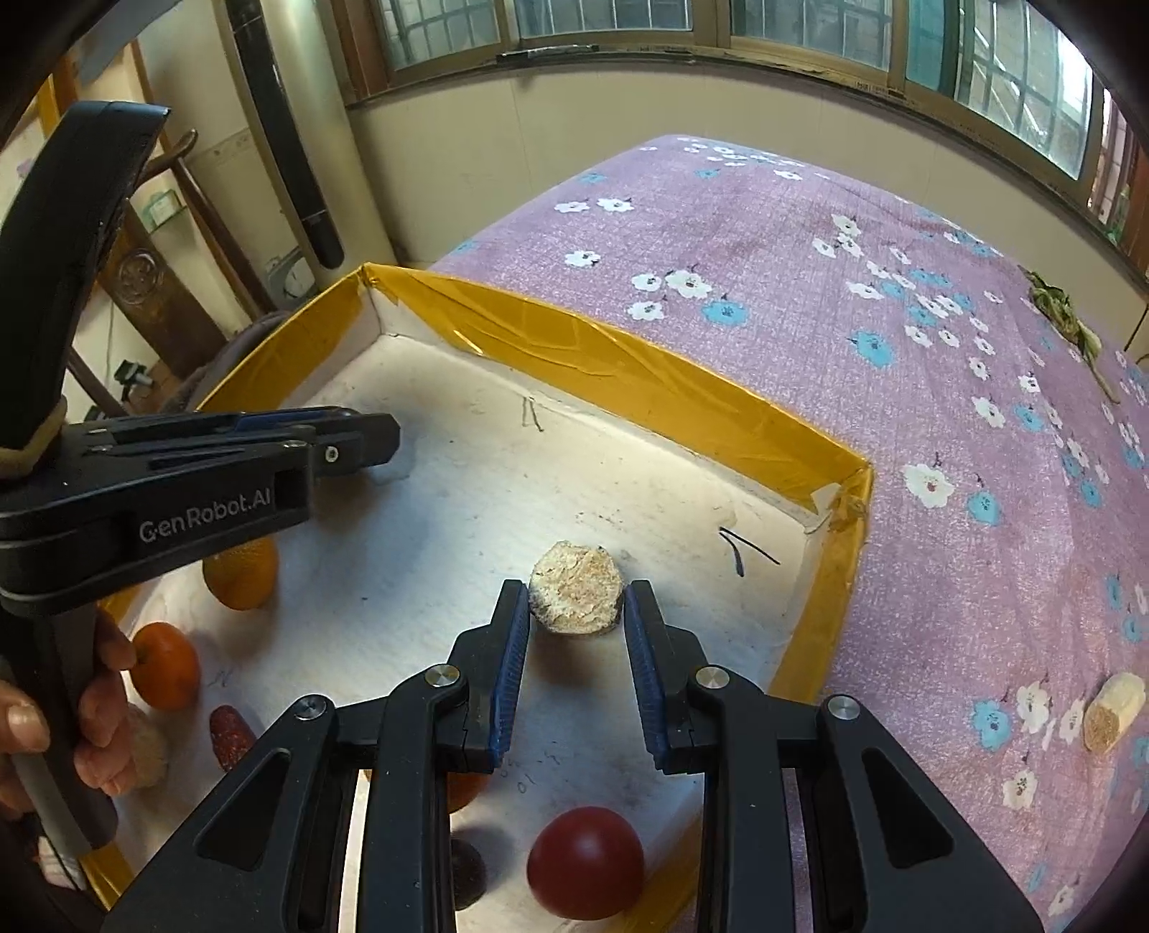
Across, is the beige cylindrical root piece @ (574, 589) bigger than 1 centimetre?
Yes.
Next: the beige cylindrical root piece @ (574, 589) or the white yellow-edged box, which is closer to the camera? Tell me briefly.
Going with the beige cylindrical root piece.
